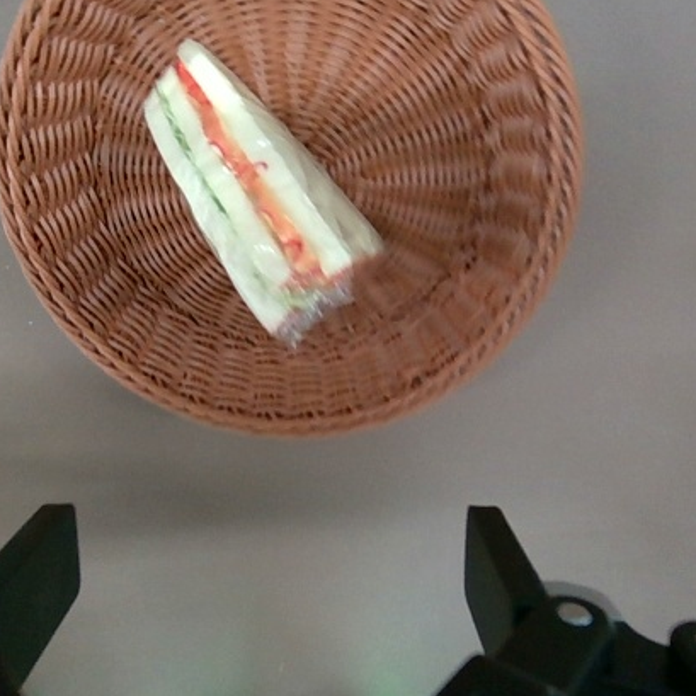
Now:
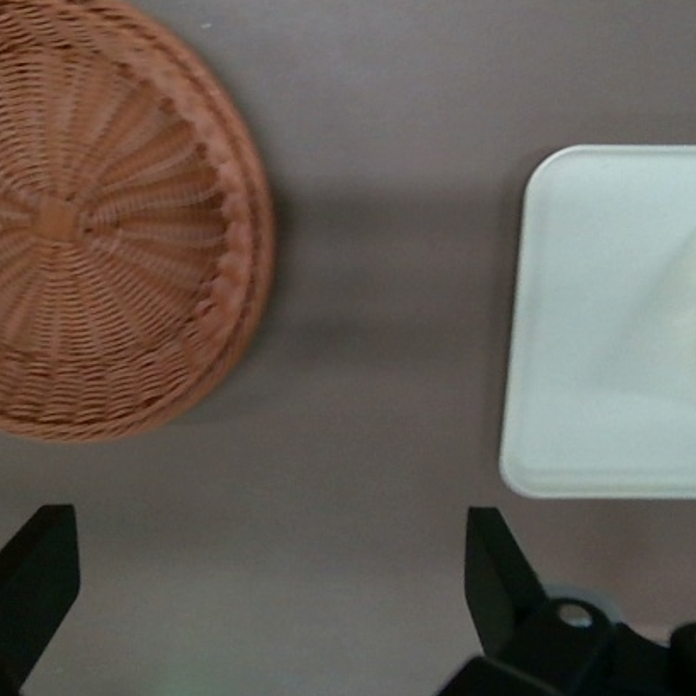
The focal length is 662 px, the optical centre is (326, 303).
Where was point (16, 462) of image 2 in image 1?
[231, 460]
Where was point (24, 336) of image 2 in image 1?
[245, 319]
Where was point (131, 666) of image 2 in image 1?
[360, 656]
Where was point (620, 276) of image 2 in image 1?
out of view
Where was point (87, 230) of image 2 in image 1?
hidden
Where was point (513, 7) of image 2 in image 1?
out of view
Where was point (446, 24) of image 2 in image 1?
out of view
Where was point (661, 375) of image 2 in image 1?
out of view
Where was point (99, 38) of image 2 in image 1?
out of view
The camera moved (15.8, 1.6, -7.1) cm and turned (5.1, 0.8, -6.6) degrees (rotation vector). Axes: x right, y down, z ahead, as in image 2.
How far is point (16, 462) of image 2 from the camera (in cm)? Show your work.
Match in image 1: (231, 460)
Lens distortion: small
Without the rotation = (231, 460) rotated by (-5.1, -0.8, 6.6) degrees = (198, 511)
Disparity in x = 198 - 16 = 182 px
Pixels from centre = 198 - 326 = -128 px
Depth = (focal length * move right - pixels from centre * move ahead) / disparity = (662 * 15.8 - (-128) * (-7.1)) / 182 = (10459.6 - 908.8) / 182 = 9550.8 / 182 = 52.5 cm
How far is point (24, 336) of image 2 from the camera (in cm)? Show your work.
Match in image 1: (245, 319)
Lens distortion: small
Without the rotation = (245, 319) rotated by (-5.1, -0.8, 6.6) degrees = (230, 368)
Disparity in x = 230 - 24 = 206 px
Pixels from centre = 230 - 326 = -96 px
Depth = (focal length * move right - pixels from centre * move ahead) / disparity = (662 * 15.8 - (-96) * (-7.1)) / 206 = (10459.6 - 681.6) / 206 = 9778 / 206 = 47.5 cm
